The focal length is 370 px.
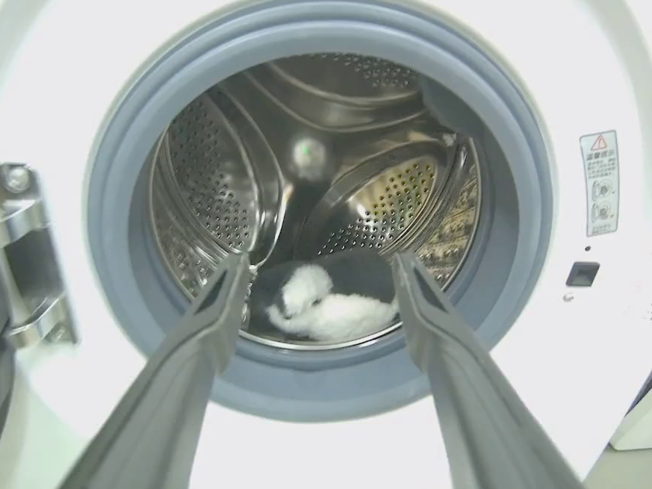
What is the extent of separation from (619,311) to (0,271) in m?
0.455

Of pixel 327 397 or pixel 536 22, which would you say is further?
pixel 327 397

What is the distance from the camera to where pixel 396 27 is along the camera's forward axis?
0.209 m

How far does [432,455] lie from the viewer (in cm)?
36.5

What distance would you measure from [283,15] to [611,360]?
368 mm

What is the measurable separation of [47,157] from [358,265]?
0.377 meters

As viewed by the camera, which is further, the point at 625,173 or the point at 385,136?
the point at 385,136

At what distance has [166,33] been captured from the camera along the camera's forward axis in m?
0.205

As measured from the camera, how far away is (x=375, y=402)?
0.337 meters

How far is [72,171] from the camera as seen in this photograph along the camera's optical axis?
23.4cm

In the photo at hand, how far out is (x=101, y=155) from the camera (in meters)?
0.231

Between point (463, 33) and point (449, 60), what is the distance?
0.74 inches

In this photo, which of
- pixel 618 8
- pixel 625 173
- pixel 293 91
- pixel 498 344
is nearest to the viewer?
pixel 618 8

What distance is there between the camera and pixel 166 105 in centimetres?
21.9

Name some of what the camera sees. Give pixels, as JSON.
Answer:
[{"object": "drum", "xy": [211, 176]}]

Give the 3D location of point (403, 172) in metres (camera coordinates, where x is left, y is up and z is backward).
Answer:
(-0.135, 0.126, -0.638)

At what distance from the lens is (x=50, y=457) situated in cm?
31.7

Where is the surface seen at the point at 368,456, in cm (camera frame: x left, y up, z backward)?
(-4.3, -21.4, -36.8)
